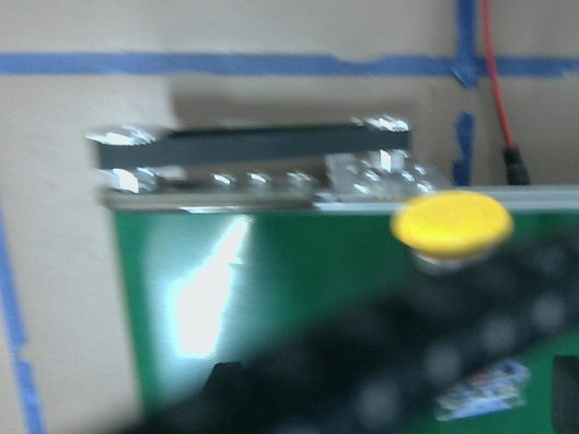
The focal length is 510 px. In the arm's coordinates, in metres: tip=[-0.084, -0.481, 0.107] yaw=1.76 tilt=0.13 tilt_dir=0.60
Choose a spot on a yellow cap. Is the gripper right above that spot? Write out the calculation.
Yellow cap: at (453, 224)
Where the gripper would land: (391, 365)
Offset right in the picture ≈ 0.027 m
Offset up in the picture ≈ 0.037 m
Picture right, in the arm's axes = (cos(yaw), sin(yaw)) = (cos(1.76), sin(1.76)) = (-0.188, 0.982)
Picture up, in the arm's axes = (-sin(yaw), cos(yaw)) = (-0.982, -0.188)
Move = offset right × picture right + offset up × picture up = 0.027 × (-0.188, 0.982) + 0.037 × (-0.982, -0.188) = (-0.041, 0.020) m
New position = tip + move = (-0.084, -0.481) + (-0.041, 0.020) = (-0.125, -0.461) m
Distance to move = √((-0.041)² + 0.020²) = 0.046 m
Lined up (within 0.02 m)? 0.046 ≥ 0.02, so no
